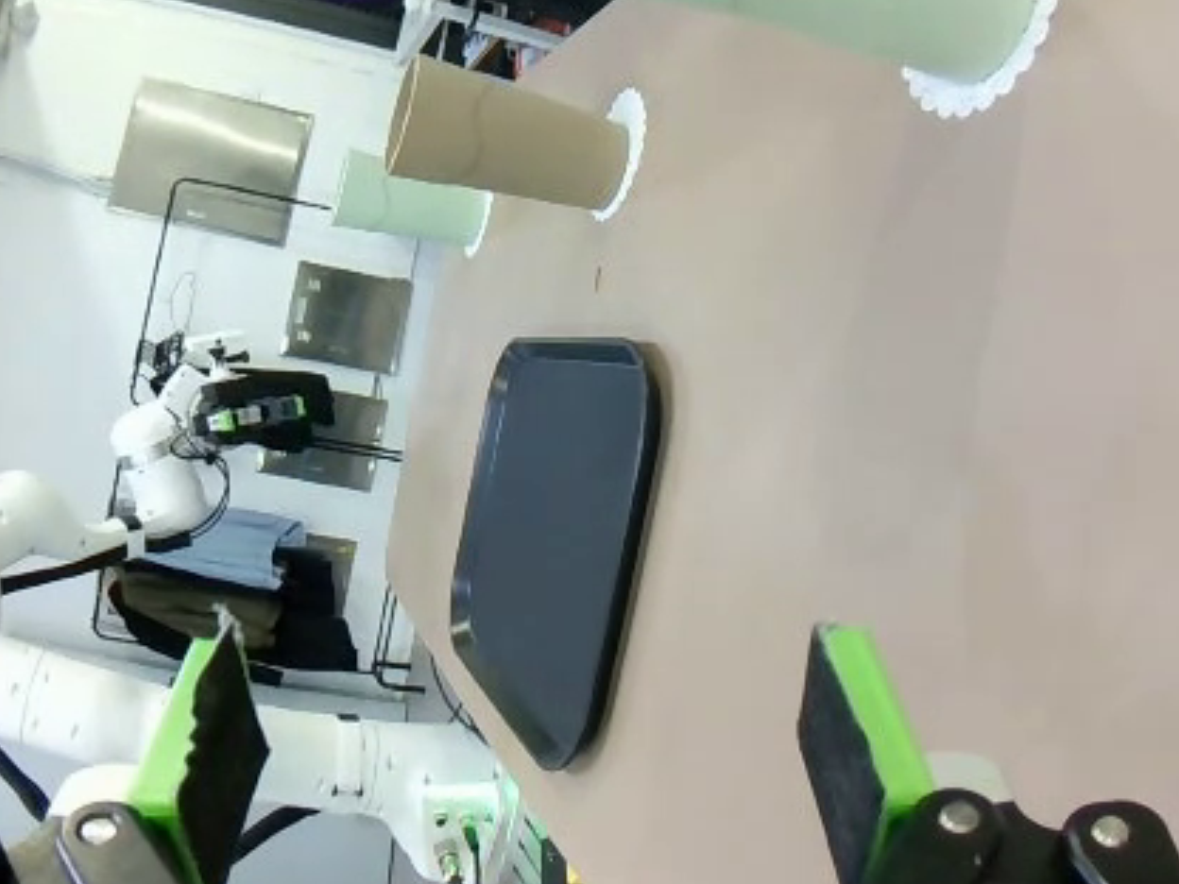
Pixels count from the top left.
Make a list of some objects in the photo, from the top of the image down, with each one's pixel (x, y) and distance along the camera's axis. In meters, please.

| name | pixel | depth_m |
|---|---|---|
| white paper doily | [627, 109] | 0.711 |
| brown cup | [457, 126] | 0.648 |
| black tray | [568, 446] | 0.690 |

